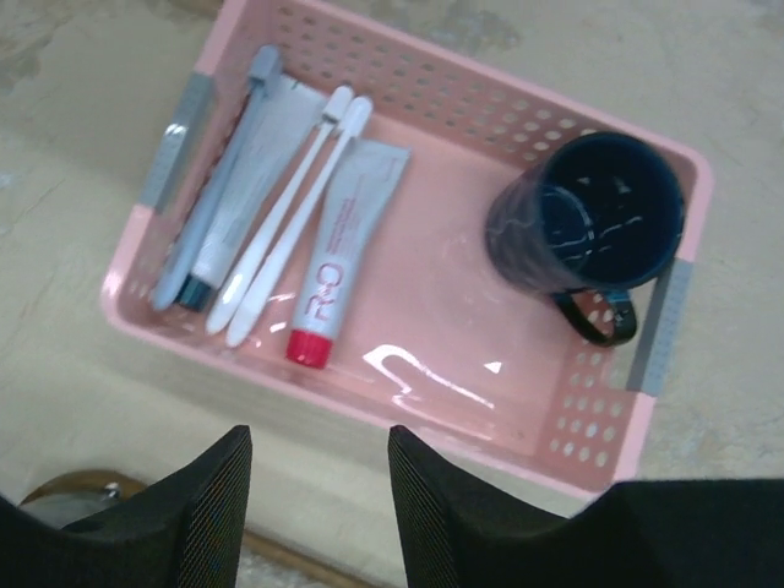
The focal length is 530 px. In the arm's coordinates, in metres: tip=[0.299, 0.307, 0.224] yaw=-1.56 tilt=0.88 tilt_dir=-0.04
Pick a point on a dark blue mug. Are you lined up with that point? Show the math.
Dark blue mug: pixel (584, 221)
Spot straight below the gripper: (303, 402)
Error right in the picture: about 0.196 m
Error up in the picture: about 0.123 m
Picture right, in the arm's axes = (cos(yaw), sin(yaw)) = (cos(-1.56), sin(-1.56)) = (0.011, -1.000)
Picture up, in the arm's axes = (-sin(yaw), cos(yaw)) = (1.000, 0.011)
Move = error right * picture right + error up * picture up = 0.196 * (0.011, -1.000) + 0.123 * (1.000, 0.011) = (0.125, -0.195) m
New position = tip + move = (0.299, 0.307) + (0.125, -0.195) = (0.424, 0.112) m
Distance to move = sqrt(0.125^2 + (-0.195)^2) = 0.232 m
Lined up (within 0.02 m)? 0.232 >= 0.02, so no
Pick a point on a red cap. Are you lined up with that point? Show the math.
Red cap: pixel (310, 346)
Spot straight below the gripper: (303, 402)
Error right in the picture: about 0.004 m
Error up in the picture: about 0.035 m
Picture right, in the arm's axes = (cos(yaw), sin(yaw)) = (cos(-1.56), sin(-1.56)) = (0.011, -1.000)
Picture up, in the arm's axes = (-sin(yaw), cos(yaw)) = (1.000, 0.011)
Move = error right * picture right + error up * picture up = 0.004 * (0.011, -1.000) + 0.035 * (1.000, 0.011) = (0.035, -0.004) m
New position = tip + move = (0.299, 0.307) + (0.035, -0.004) = (0.334, 0.303) m
Distance to move = sqrt(0.035^2 + (-0.004)^2) = 0.035 m
Lined up (within 0.02 m)? 0.035 >= 0.02, so no
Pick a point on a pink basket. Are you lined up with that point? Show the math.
Pink basket: pixel (462, 361)
Spot straight below the gripper: (303, 402)
Error right in the picture: about 0.108 m
Error up in the picture: about 0.026 m
Picture right, in the arm's axes = (cos(yaw), sin(yaw)) = (cos(-1.56), sin(-1.56)) = (0.011, -1.000)
Picture up, in the arm's axes = (-sin(yaw), cos(yaw)) = (1.000, 0.011)
Move = error right * picture right + error up * picture up = 0.108 * (0.011, -1.000) + 0.026 * (1.000, 0.011) = (0.027, -0.108) m
New position = tip + move = (0.299, 0.307) + (0.027, -0.108) = (0.326, 0.199) m
Distance to move = sqrt(0.027^2 + (-0.108)^2) = 0.111 m
Lined up (within 0.02 m)? 0.111 >= 0.02, so no
